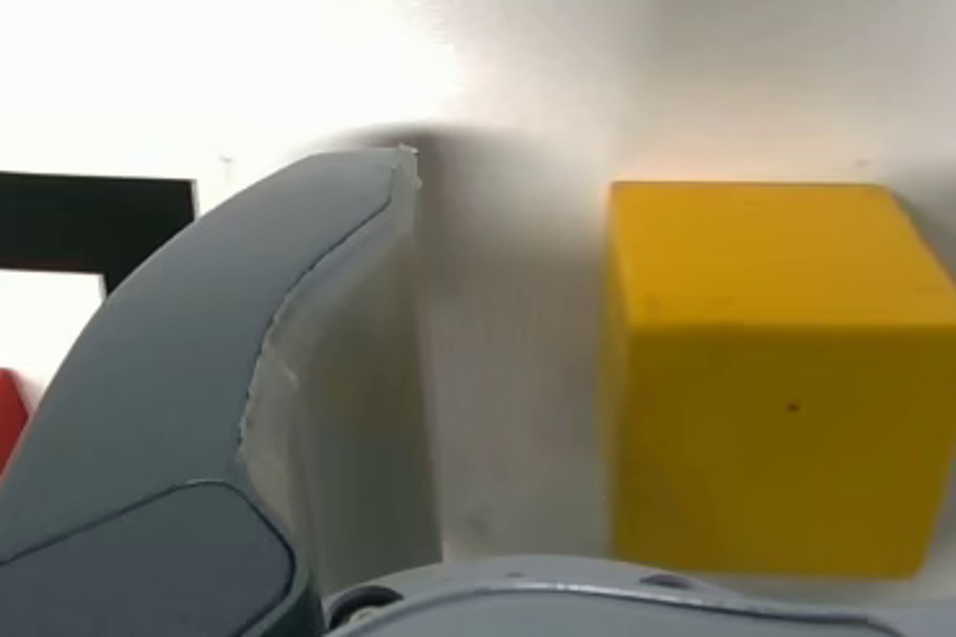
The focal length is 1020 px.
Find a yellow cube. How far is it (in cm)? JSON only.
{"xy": [788, 340], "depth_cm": 11.6}
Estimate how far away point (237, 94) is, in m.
0.15
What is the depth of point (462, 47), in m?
0.15
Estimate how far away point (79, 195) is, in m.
0.16
